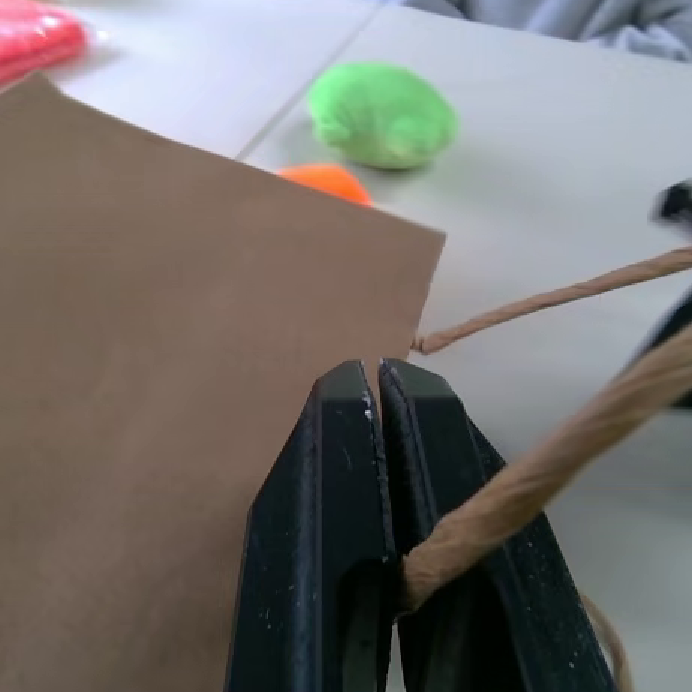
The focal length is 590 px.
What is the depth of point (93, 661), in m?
0.091
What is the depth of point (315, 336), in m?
0.149
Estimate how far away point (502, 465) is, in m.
0.068
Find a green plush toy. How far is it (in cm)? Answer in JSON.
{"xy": [376, 111], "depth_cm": 34.4}
